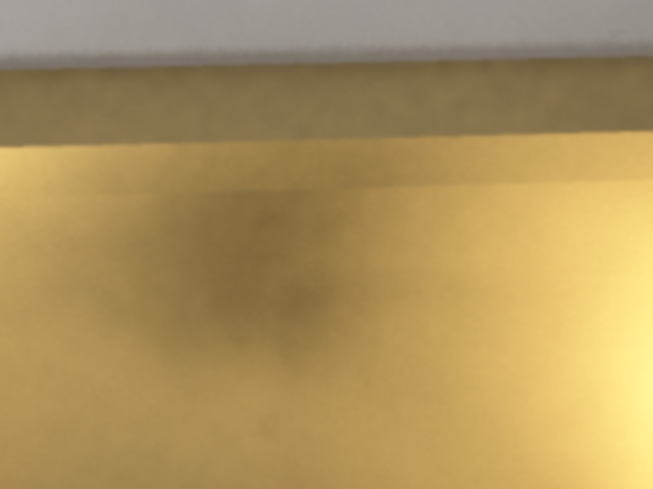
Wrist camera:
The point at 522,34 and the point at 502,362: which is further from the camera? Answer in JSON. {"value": "point at 502,362"}
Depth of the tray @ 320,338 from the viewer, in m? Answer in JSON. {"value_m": 0.141}
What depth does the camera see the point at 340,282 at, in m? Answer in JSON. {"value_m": 0.137}
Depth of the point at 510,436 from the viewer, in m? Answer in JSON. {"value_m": 0.153}
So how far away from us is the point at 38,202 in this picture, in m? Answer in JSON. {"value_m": 0.127}
